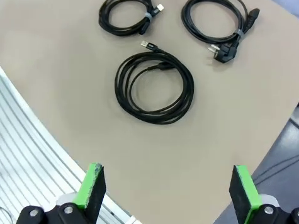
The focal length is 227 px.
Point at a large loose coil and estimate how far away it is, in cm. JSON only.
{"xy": [123, 89], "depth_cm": 46.4}
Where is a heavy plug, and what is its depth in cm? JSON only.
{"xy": [229, 52], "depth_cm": 44.9}
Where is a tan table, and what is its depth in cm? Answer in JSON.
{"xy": [260, 93], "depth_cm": 44.0}
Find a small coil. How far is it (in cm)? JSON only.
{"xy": [106, 14], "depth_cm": 51.4}
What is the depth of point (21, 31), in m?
0.544
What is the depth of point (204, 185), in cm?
40.1
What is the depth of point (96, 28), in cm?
51.7
